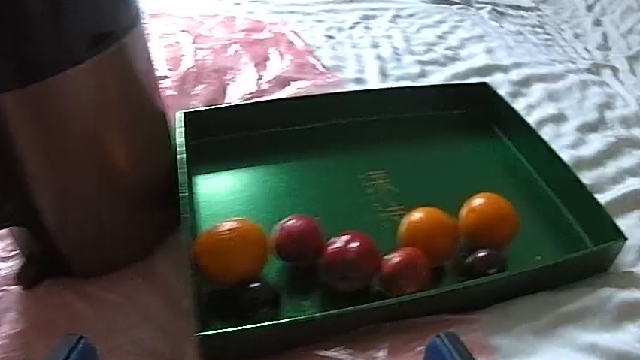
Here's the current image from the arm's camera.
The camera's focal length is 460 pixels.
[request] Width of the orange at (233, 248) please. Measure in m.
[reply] roughly 0.044 m
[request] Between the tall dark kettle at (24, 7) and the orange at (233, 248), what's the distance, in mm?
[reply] roughly 172 mm
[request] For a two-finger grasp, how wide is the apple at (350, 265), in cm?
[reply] roughly 3.6 cm
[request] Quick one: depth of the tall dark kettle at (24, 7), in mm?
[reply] roughly 184 mm
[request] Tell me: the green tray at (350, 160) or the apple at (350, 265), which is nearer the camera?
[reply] the apple
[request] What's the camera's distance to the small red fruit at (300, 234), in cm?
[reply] roughly 28.3 cm
